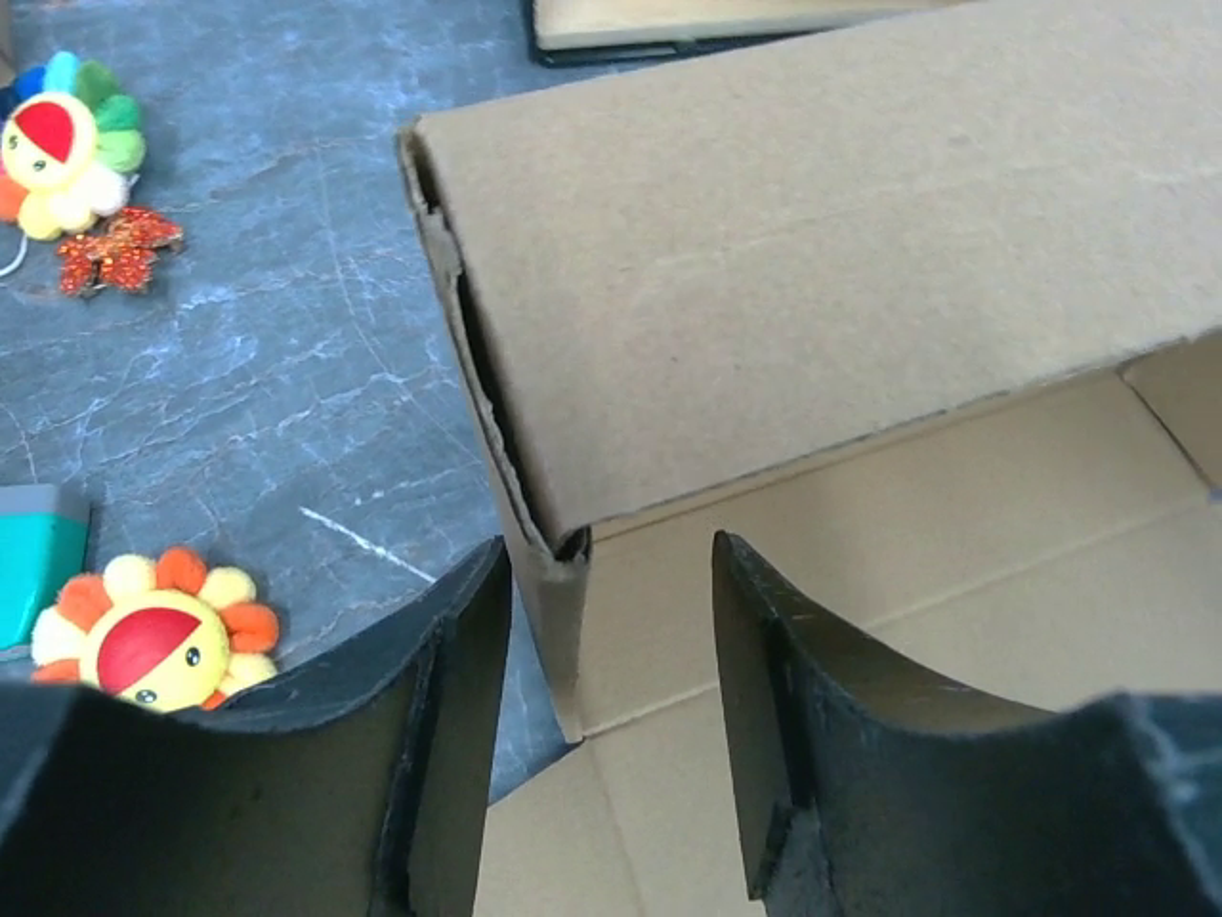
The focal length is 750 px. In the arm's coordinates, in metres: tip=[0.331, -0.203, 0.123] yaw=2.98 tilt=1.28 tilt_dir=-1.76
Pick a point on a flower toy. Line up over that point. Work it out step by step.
Flower toy: pixel (69, 138)
Spot straight below the gripper: (613, 554)
Offset right in the image: about -0.199 m
Offset up in the image: about 0.181 m
Image right, in the arm's axes = (cos(yaw), sin(yaw)) = (cos(2.98), sin(2.98)) = (-0.987, 0.161)
Image up, in the arm's axes = (-sin(yaw), cos(yaw)) = (-0.161, -0.987)
Move = offset right * image right + offset up * image up = -0.199 * (-0.987, 0.161) + 0.181 * (-0.161, -0.987) = (0.167, -0.211) m
Goal = tip + move = (0.331, -0.203) + (0.167, -0.211) = (0.498, -0.414) m
Distance to move = sqrt(0.167^2 + (-0.211)^2) = 0.269 m
Lined up already (within 0.02 m)? 0.269 >= 0.02, so no
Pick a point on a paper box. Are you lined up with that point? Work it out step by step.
Paper box: pixel (860, 300)
Spot straight below the gripper: (613, 554)
Offset right in the image: about 0.026 m
Offset up in the image: about 0.012 m
Image right, in the arm's axes = (cos(yaw), sin(yaw)) = (cos(2.98), sin(2.98)) = (-0.987, 0.161)
Image up, in the arm's axes = (-sin(yaw), cos(yaw)) = (-0.161, -0.987)
Move = offset right * image right + offset up * image up = 0.026 * (-0.987, 0.161) + 0.012 * (-0.161, -0.987) = (-0.028, -0.008) m
Goal = tip + move = (0.331, -0.203) + (-0.028, -0.008) = (0.303, -0.211) m
Distance to move = sqrt((-0.028)^2 + (-0.008)^2) = 0.029 m
Lined up (within 0.02 m)? 0.029 >= 0.02, so no
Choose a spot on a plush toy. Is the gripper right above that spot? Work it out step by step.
Plush toy: pixel (167, 631)
Spot straight below the gripper: (613, 554)
Offset right in the image: about -0.128 m
Offset up in the image: about 0.000 m
Image right, in the arm's axes = (cos(yaw), sin(yaw)) = (cos(2.98), sin(2.98)) = (-0.987, 0.161)
Image up, in the arm's axes = (-sin(yaw), cos(yaw)) = (-0.161, -0.987)
Move = offset right * image right + offset up * image up = -0.128 * (-0.987, 0.161) + 0.000 * (-0.161, -0.987) = (0.126, -0.021) m
Goal = tip + move = (0.331, -0.203) + (0.126, -0.021) = (0.457, -0.224) m
Distance to move = sqrt(0.126^2 + (-0.021)^2) = 0.128 m
Lined up (within 0.02 m)? 0.128 >= 0.02, so no
